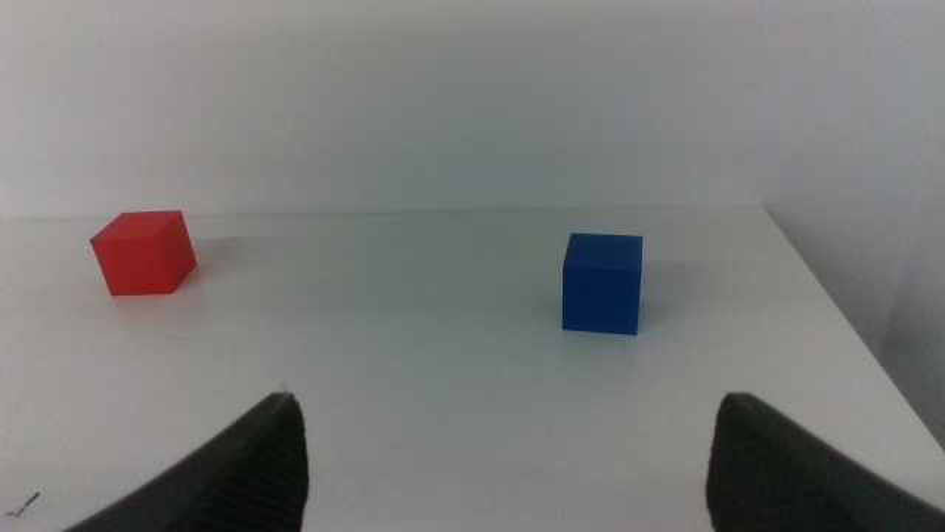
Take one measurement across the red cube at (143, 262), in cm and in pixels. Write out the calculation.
Real size ≈ 6.5 cm
Edge pixels: (141, 213), (145, 293)
Size in the image = √((145 − 141)² + (293 − 213)²) = 80 px
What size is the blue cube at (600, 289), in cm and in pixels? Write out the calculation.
Real size ≈ 6.8 cm
Edge pixels: (597, 332), (605, 235)
Size in the image = √((605 − 597)² + (332 − 235)²) = 97 px
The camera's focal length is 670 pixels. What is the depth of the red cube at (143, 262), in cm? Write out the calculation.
Distance from the camera = focal length × real size / size in the image = 670 × 6.5 / 80 = 54.4 cm
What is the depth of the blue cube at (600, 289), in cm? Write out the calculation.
Distance from the camera = focal length × real size / size in the image = 670 × 6.8 / 97 = 47.0 cm
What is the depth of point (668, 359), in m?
0.425
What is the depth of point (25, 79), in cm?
62.4
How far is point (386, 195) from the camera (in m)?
0.656
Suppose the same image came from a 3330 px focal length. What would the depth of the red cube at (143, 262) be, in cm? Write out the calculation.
Distance from the camera = focal length × real size / size in the image = 3330 × 6.5 / 80 = 270.6 cm
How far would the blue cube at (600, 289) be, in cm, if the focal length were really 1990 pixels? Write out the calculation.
Distance from the camera = focal length × real size / size in the image = 1990 × 6.8 / 97 = 139.5 cm
